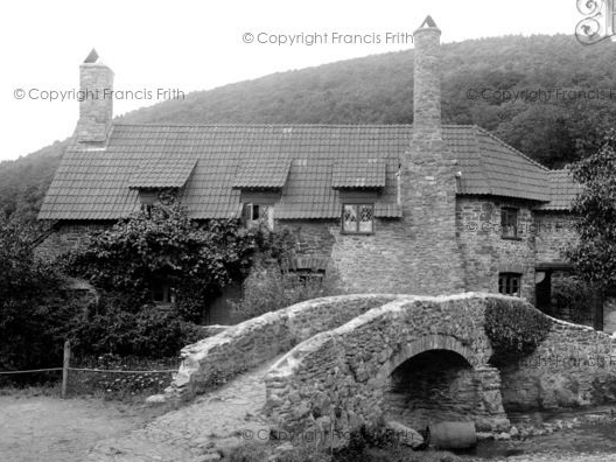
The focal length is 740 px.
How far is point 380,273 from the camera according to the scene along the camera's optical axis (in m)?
23.6

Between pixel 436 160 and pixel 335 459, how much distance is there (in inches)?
540

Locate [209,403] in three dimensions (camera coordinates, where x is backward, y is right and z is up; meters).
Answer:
(-13.41, -1.78, -3.11)

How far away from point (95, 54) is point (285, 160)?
7837 millimetres

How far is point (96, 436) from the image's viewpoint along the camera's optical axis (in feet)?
41.1

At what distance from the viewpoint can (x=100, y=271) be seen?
73.9 feet

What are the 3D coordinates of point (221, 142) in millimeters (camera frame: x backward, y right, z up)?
(-26537, -3114, 3159)

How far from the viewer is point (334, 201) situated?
24043 millimetres

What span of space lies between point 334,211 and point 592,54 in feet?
131

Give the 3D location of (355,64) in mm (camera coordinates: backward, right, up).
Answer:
(-72366, 4648, 16344)

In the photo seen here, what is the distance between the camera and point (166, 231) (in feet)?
73.9

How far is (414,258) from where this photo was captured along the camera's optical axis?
933 inches

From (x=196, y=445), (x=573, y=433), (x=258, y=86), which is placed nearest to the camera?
(x=196, y=445)

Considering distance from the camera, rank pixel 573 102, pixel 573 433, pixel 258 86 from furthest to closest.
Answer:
pixel 258 86
pixel 573 102
pixel 573 433

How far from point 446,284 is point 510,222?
3.57m

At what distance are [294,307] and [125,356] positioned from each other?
5.11 metres

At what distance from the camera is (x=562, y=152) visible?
44.1m

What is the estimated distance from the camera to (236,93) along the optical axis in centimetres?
6773

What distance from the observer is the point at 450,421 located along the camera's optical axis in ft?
58.5

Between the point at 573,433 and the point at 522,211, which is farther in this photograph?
the point at 522,211

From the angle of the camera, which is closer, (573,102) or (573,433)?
(573,433)

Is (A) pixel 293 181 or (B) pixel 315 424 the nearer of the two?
(B) pixel 315 424

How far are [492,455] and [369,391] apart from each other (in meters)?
3.80
